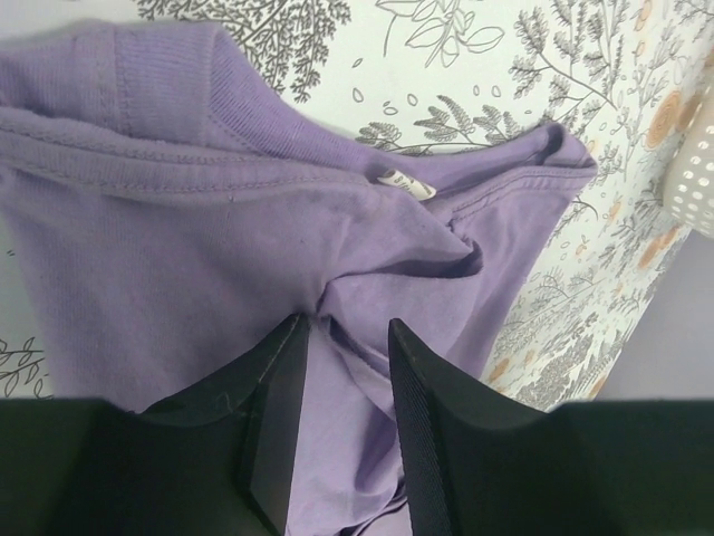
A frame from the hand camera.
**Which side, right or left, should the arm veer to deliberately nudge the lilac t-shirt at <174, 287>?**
left

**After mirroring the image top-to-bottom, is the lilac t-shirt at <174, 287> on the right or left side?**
left

